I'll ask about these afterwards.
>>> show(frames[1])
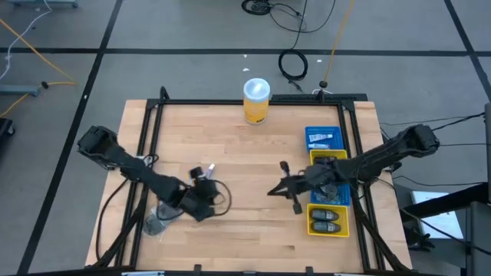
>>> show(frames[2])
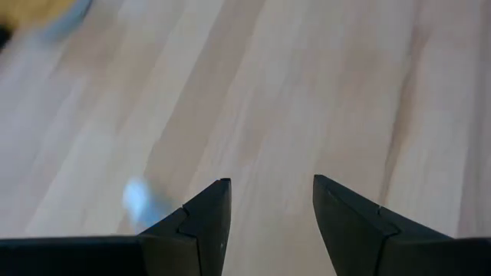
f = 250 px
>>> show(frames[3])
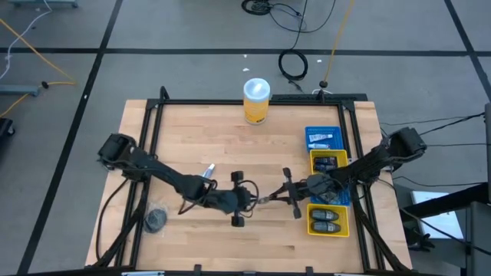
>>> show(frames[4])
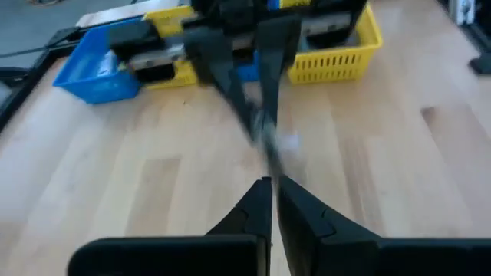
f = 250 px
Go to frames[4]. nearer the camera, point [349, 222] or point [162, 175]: point [349, 222]
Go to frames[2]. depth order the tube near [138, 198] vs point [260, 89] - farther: point [260, 89]
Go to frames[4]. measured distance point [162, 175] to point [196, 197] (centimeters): 5.7
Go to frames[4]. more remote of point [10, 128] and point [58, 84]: point [10, 128]
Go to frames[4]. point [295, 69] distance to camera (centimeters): 29.8
